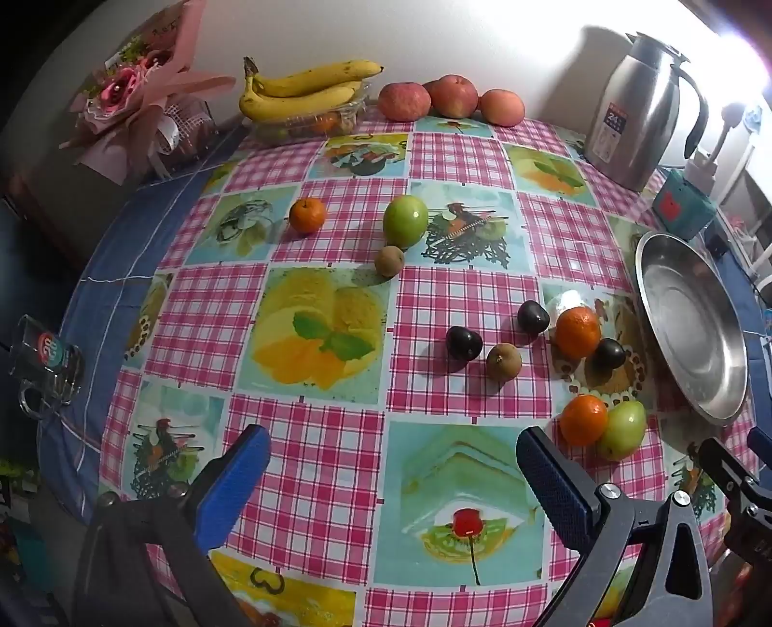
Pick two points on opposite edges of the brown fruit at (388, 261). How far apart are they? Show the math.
Actual size ≈ 2.6 cm
Edges: (380, 275), (398, 248)
Size in pixels = √((398 − 380)² + (275 − 248)²) = 32 px
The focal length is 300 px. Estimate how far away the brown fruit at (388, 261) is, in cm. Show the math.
Depth = focal length × actual size / size in pixels = 300 × 2.6 / 32 = 24.4 cm
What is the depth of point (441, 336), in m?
0.221
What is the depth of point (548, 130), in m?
0.361
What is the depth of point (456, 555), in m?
0.151
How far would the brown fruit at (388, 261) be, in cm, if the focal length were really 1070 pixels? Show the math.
Depth = focal length × actual size / size in pixels = 1070 × 2.6 / 32 = 86.9 cm
